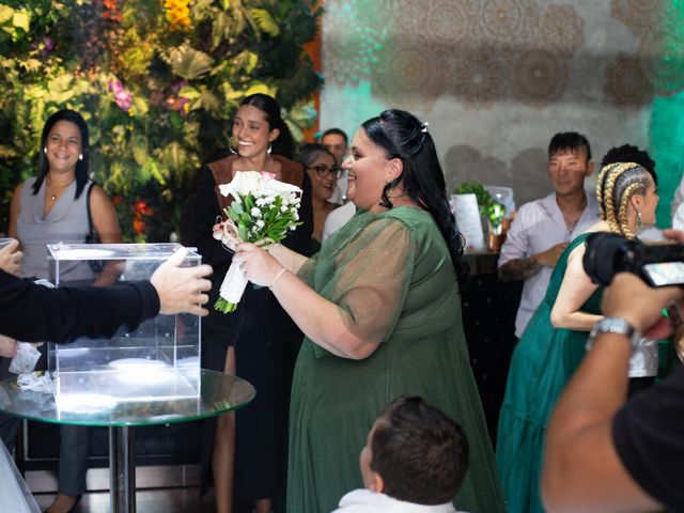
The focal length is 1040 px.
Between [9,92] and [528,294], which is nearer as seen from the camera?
[528,294]

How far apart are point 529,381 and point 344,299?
159 cm

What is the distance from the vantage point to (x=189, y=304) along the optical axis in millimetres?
2678

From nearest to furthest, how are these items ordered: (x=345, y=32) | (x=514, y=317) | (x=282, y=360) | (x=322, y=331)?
(x=322, y=331) → (x=282, y=360) → (x=514, y=317) → (x=345, y=32)

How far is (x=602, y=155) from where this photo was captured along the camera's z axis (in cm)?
838

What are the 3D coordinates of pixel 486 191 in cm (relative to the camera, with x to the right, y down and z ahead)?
(90, -40, 646)

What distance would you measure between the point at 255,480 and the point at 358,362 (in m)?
2.08

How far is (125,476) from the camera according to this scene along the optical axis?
3.13m

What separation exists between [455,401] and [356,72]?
504cm

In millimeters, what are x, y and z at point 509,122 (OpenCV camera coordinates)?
(1309, -1049, 8148)

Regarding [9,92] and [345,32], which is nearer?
[9,92]

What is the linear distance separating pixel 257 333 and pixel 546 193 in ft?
13.6

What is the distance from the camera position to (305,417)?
3.07 m

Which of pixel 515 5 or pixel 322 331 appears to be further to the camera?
pixel 515 5

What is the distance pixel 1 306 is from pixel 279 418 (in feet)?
9.26

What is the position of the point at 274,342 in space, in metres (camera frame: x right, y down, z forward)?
(-0.31, 0.39, 4.76)

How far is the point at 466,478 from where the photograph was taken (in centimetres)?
302

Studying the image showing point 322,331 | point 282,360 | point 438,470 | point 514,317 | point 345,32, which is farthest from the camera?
point 345,32

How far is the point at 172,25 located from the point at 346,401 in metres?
4.48

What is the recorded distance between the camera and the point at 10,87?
649 cm

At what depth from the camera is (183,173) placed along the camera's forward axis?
689 cm

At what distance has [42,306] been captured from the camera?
2.24m

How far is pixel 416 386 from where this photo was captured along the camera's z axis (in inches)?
117
